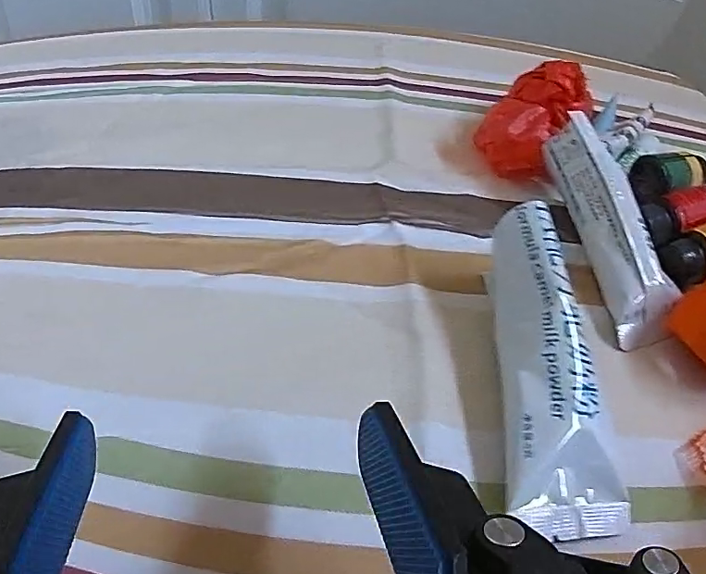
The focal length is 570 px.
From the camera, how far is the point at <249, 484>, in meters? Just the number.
0.143
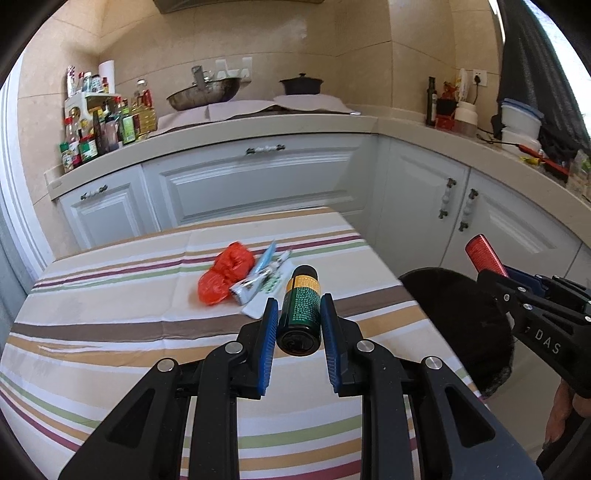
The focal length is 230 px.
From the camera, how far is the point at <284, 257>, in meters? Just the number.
0.308
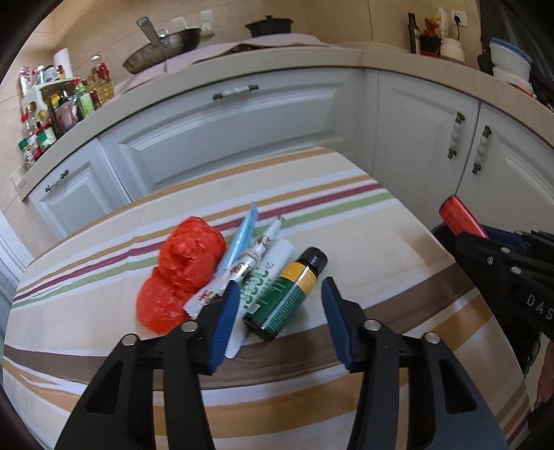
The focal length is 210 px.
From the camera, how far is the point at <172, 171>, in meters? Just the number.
0.530
